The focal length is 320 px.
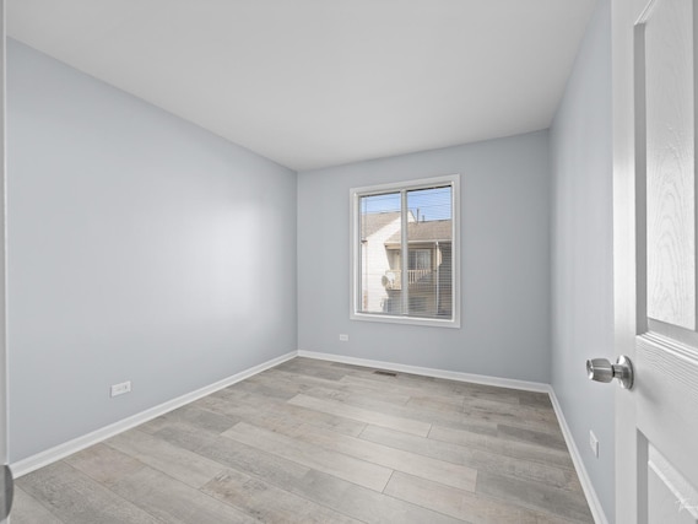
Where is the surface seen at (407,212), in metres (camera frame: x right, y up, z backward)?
(0.71, 0.60, -3.91)

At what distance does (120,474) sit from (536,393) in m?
3.38

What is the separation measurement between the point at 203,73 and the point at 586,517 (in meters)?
3.45

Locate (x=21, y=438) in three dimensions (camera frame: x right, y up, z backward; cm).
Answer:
(-194, -105, -191)

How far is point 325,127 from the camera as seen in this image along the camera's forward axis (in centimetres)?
310

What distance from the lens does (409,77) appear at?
2304 millimetres

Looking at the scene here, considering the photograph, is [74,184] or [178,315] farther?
[178,315]

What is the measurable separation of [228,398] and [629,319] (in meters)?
3.10

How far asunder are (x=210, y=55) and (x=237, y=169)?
1.49 metres

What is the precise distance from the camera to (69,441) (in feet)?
6.95

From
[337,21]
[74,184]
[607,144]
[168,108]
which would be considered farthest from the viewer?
[168,108]

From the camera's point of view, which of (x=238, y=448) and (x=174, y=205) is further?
(x=174, y=205)

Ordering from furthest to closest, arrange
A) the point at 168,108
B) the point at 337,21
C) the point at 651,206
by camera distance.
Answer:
the point at 168,108 → the point at 337,21 → the point at 651,206

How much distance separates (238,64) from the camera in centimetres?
216

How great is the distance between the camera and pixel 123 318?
2.42m

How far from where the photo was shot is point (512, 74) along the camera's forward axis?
2256 mm

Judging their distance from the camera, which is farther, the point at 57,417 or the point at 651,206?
the point at 57,417

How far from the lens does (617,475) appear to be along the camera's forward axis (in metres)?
0.76

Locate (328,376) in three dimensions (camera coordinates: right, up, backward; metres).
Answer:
(-0.23, -1.27, -3.59)

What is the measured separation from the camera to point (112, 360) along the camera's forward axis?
2.36 m

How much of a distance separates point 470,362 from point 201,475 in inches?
104

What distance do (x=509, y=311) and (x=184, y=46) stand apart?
3.46 m

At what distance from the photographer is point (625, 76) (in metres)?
0.72
